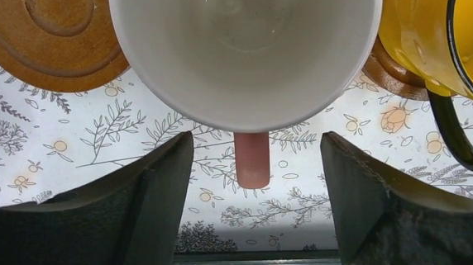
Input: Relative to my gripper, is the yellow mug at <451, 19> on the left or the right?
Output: Right!
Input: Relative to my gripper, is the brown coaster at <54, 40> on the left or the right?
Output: Left!
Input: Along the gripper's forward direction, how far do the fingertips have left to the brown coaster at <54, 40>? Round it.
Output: The brown coaster at <54, 40> is 7 cm ahead.
